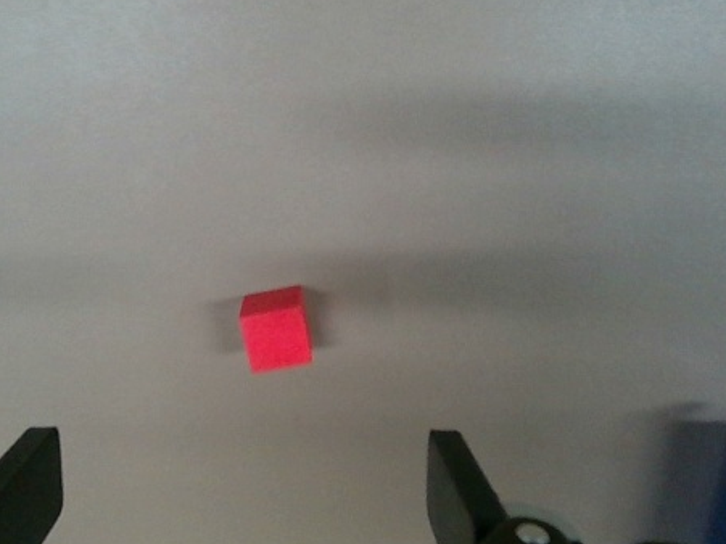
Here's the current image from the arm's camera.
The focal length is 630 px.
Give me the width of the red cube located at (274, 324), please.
It measures about 3.4 centimetres.
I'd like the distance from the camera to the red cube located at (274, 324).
That's 32.7 centimetres.
